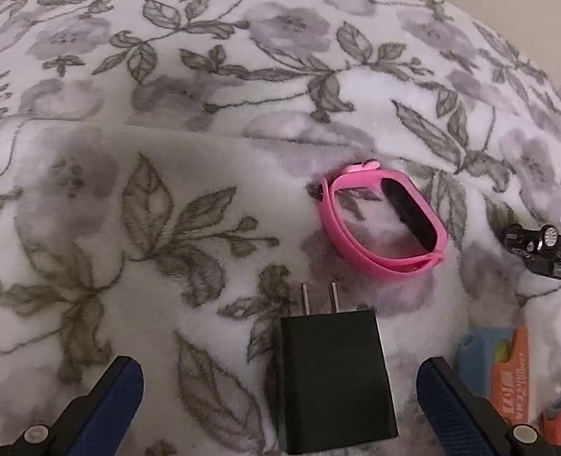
Input: how far between the spot at pixel (68,294) and the spot at pixel (461,249)
Give it in inches. Just the number.
Output: 7.9
Input: What is the true 3D distance from the spot at pixel (163,163) to the spot at pixel (520,200) in inches? Just the number.
Output: 8.6
Input: In terms of depth, which comes first from the camera: the spot at pixel (163,163) or the spot at pixel (520,200)?
Output: spot at pixel (163,163)
Input: Please determine how far apart the spot at pixel (176,403) and the spot at pixel (315,412) are. Give it in inches. Just the number.
Output: 2.3
Input: Say which is nearer to the lens: the spot at pixel (315,412) or the spot at pixel (68,294).
Output: spot at pixel (315,412)
Input: What depth does the camera see the spot at pixel (398,299) at in inches? Just the number.
Output: 6.3
